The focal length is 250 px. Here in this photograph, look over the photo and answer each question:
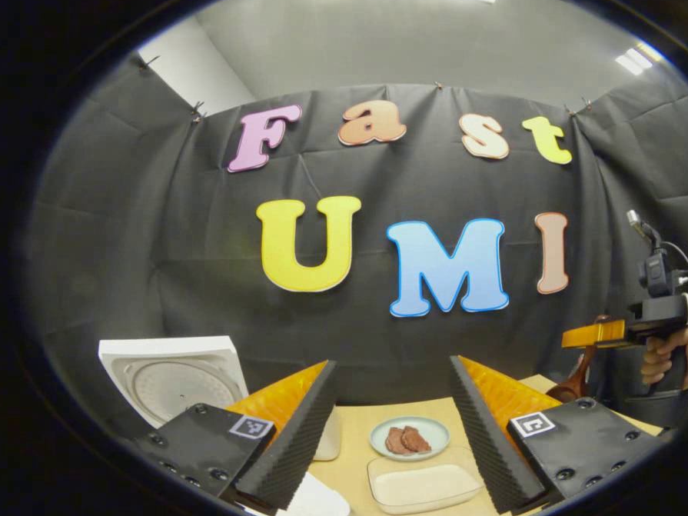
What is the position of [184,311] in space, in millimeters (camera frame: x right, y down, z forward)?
(-634, 227, 797)

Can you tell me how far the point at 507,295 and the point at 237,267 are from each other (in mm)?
899

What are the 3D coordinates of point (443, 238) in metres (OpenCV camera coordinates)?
(0.301, -0.070, 0.698)

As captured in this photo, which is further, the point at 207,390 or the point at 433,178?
the point at 433,178

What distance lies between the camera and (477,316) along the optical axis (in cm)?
66.9

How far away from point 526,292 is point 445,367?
1.315 ft

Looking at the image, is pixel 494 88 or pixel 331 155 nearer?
pixel 331 155

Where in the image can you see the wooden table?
[358, 457]

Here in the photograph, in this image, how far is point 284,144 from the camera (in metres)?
0.868

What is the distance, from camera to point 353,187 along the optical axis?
2.567ft

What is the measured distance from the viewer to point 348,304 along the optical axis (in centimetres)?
72.6

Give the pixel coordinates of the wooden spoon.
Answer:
[575,381]

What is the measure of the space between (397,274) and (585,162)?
1015 mm

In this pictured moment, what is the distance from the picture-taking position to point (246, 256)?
0.794 meters

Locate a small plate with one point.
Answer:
(410, 437)

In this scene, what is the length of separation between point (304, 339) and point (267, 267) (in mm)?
283

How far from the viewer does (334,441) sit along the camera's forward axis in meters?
0.455

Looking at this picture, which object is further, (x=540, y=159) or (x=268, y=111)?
(x=268, y=111)

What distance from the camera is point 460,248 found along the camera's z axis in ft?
2.213

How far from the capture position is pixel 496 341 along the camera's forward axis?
26.11 inches
